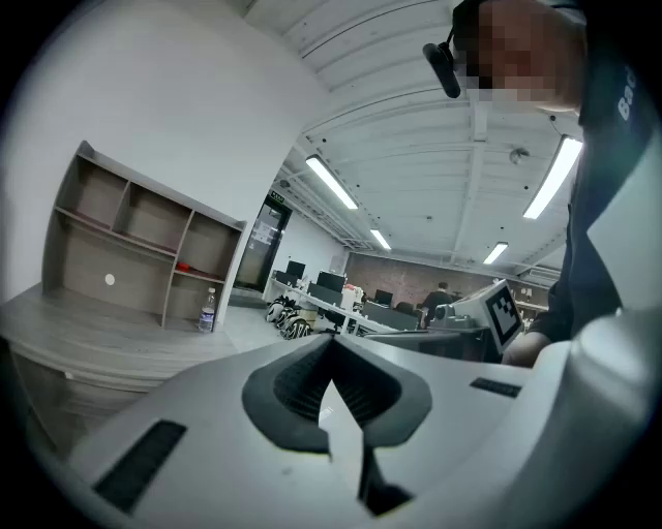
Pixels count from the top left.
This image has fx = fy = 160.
Is point x=253, y=293 nearer the camera than point x=330, y=166, or is it the reverse? Point x=330, y=166.
Which of these is closer to the viewer: point x=350, y=196 or point x=453, y=273? Point x=350, y=196.
Could you work out the distance between point x=453, y=273 and point x=286, y=138? 4.94 metres.
What distance is point x=286, y=138 from the camera at? 0.88 metres.
How far into the scene is point x=378, y=214, counting from the camera? 3.22 metres.
Could you estimate how far point x=282, y=257 is from the camera? 3.83 metres.
